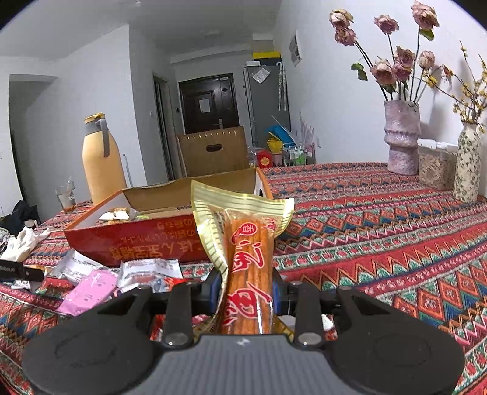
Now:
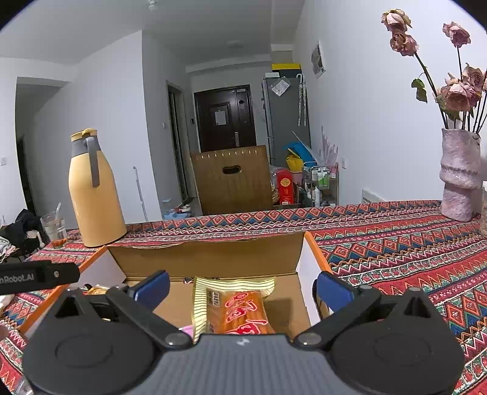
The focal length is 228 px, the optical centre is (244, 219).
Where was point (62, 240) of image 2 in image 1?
[73, 207]
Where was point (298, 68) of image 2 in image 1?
[278, 56]
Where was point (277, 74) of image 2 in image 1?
[258, 63]
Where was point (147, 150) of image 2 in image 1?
[136, 138]
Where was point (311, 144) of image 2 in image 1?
[291, 127]
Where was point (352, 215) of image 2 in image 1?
[307, 171]
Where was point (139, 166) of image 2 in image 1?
[128, 153]
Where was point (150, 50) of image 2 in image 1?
[136, 43]
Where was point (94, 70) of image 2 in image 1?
[83, 65]
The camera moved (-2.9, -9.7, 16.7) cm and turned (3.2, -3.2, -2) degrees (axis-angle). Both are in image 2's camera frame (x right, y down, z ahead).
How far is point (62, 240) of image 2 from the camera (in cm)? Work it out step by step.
In image 1: (73, 207)
Lens distortion: too large to triangulate
Estimated depth ≈ 54.4 cm
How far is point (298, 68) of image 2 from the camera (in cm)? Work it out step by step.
In image 1: (278, 56)
Lens distortion: too large to triangulate
Estimated depth ≈ 257.0 cm
